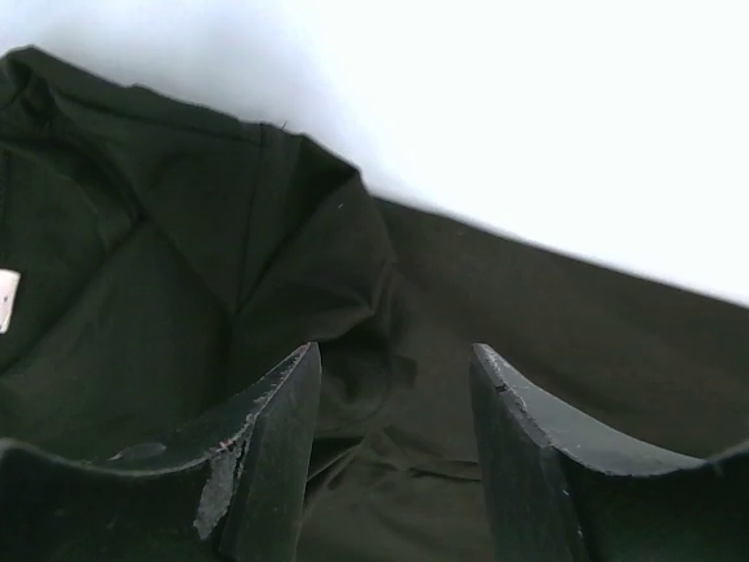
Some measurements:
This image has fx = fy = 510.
To slip past the black cloth at (186,241) without contact, should the gripper travel along the right or left part of the frame?
Answer: right
To make the centring error on the black cloth at (186,241) worse, should the camera be rotated left or right?
Answer: right
